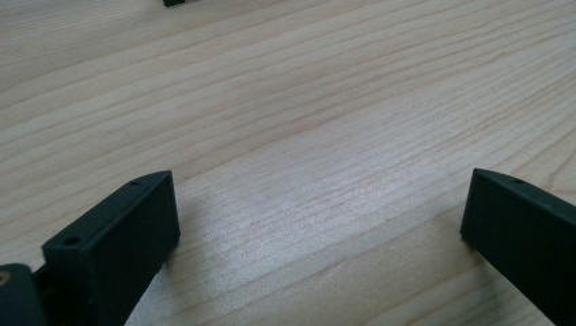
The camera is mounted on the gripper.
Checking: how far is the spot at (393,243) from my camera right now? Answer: Approx. 7.9cm
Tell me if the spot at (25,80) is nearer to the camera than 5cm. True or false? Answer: False
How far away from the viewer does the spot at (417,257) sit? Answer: Approx. 7.8cm
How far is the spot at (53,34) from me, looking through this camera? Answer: Approx. 11.5cm
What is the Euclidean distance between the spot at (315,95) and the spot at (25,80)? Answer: Approx. 10.4cm
